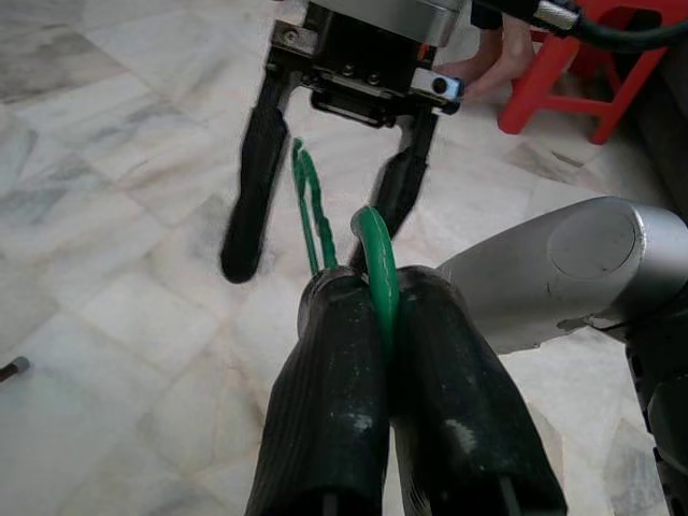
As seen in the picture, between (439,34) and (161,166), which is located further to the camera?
(161,166)

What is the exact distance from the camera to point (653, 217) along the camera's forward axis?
0.261 m

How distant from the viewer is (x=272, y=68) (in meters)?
0.169

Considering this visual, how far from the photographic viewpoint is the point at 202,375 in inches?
33.69

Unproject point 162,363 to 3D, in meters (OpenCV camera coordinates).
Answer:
(-0.367, 0.214, 0.860)

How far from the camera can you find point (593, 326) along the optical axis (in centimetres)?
28.4

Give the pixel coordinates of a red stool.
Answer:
(558, 76)

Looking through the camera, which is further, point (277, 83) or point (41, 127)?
point (41, 127)

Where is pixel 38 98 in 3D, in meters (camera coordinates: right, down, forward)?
(-0.816, -0.415, 1.142)

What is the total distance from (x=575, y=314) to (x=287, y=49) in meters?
0.233

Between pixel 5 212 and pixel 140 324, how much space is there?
1.414ft

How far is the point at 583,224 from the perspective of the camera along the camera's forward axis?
0.282 meters

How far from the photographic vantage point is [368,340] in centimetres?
6.6

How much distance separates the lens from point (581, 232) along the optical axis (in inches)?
11.06

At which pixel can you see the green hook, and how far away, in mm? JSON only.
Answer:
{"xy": [374, 269], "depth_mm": 82}

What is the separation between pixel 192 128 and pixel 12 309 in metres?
0.585

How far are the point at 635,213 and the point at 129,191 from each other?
104.4cm

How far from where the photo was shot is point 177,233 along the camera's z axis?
39.06 inches

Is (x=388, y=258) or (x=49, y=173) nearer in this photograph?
(x=388, y=258)
